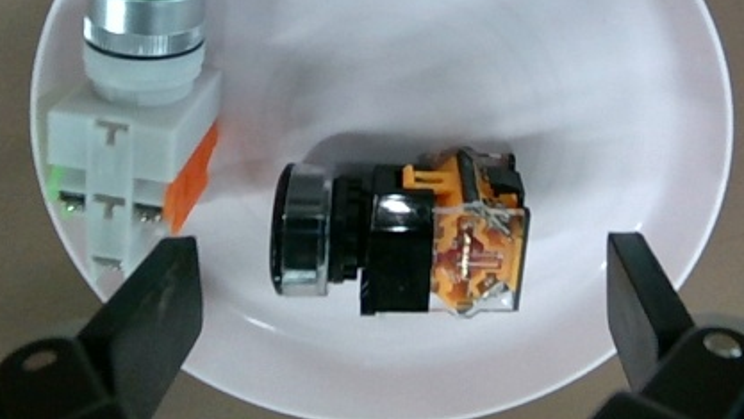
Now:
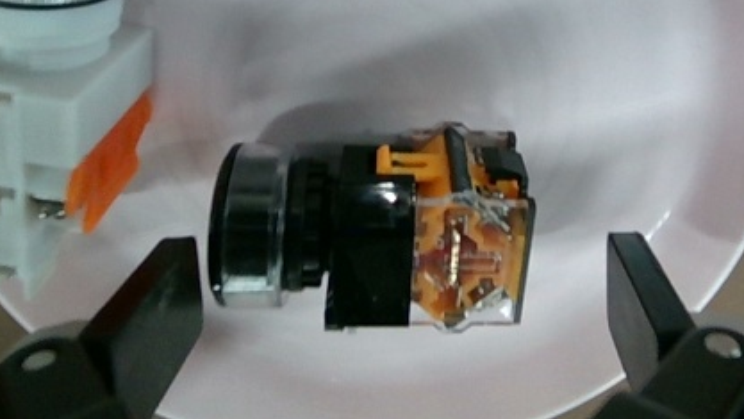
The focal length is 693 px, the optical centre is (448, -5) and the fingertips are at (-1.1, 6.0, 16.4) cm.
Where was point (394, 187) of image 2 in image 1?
[416, 199]
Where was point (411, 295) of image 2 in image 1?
[430, 286]
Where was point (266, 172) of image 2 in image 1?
[315, 186]
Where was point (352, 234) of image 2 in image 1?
[383, 236]
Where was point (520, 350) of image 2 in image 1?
[519, 334]
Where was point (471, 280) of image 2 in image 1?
[479, 275]
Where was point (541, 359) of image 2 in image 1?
[537, 342]
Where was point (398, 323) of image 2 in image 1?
[420, 309]
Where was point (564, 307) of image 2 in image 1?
[557, 298]
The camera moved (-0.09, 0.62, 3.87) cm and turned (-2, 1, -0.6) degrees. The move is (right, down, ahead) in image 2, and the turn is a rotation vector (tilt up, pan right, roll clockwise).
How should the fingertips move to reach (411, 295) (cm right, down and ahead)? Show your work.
In image 1: (430, 286)
Lens distortion: small
With the camera's turn undone = (430, 286) rotated by (2, -1, 0.6) degrees = (415, 258)
Parallax in y = 258 − 295 = -37 px
Pixels from centre = 258 − (-5) = 263 px
Depth = (focal length × move down − pixels from centre × move ahead) / parallax = (693 × 0.62 − 263 × 3.87) / (-37) = (429.66 − 1017.81) / (-37) = -588.15 / (-37) = 15.9 cm
Right of the camera = (x − centre x) × depth / focal length = (411 − 448) × 15.9 / 693 = -0.8 cm
Down from the camera = (y − centre y) × depth / focal length = (295 − (-5)) × 15.9 / 693 = 6.9 cm
Offset = (right, down, depth) − fingertips = (-0.8, 6.9, 15.9) − (-1.1, 6.0, 16.4) = (0.3, 0.9, -0.5) cm
Between the fingers? yes
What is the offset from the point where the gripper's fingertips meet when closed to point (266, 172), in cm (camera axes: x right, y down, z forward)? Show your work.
In image 1: (315, 186)
Lens distortion: small
With the camera's turn undone = (315, 186) rotated by (2, -1, 0.6) degrees = (302, 159)
Parallax in x = 302 − 266 = 36 px
Pixels from centre = 302 − 448 = -146 px
Depth = (focal length × move right − pixels from centre × move ahead) / parallax = (693 × (-0.09) − (-146) × 3.87) / 36 = (-62.37 − (-565.02)) / 36 = 502.65 / 36 = 14.0 cm
Right of the camera = (x − centre x) × depth / focal length = (266 − 448) × 14.0 / 693 = -3.7 cm
Down from the camera = (y − centre y) × depth / focal length = (172 − (-5)) × 14.0 / 693 = 3.6 cm
Offset = (right, down, depth) − fingertips = (-3.7, 3.6, 14.0) − (-1.1, 6.0, 16.4) = (-2.6, -2.4, -2.4) cm
Between the fingers? no
